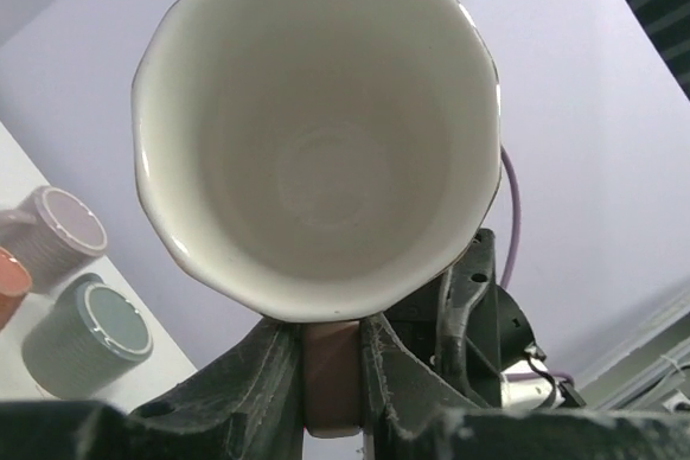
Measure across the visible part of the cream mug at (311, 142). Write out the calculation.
Real size ~ 8.0 cm
Opposite edges: (135, 142), (499, 142)
Size in pixels = 499 - 135 = 364 px
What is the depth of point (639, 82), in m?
0.86
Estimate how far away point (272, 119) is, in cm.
14.0
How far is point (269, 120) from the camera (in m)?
0.14
